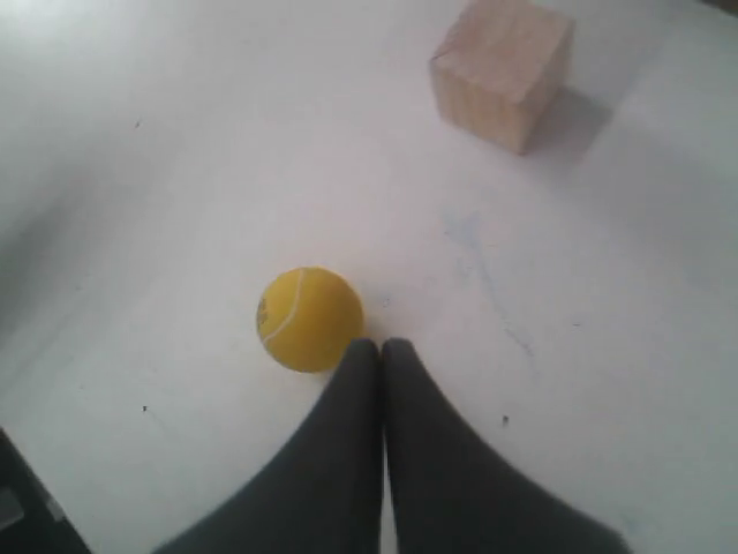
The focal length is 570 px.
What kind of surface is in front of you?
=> It is a whitish surface with some small dark specks and faint bluish smudges.
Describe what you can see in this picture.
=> A yellow ball with a pale curved seam and a wooden block sit on a whitish surface, with dark gripper fingers reaching in from the bottom.
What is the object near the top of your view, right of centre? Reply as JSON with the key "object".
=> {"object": "wooden block"}
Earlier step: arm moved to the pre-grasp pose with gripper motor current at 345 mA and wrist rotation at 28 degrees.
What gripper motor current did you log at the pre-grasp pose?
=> 345 mA
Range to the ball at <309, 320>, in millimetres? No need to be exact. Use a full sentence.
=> From the viewpoint of this photo, the ball at <309, 320> is 295 mm away.
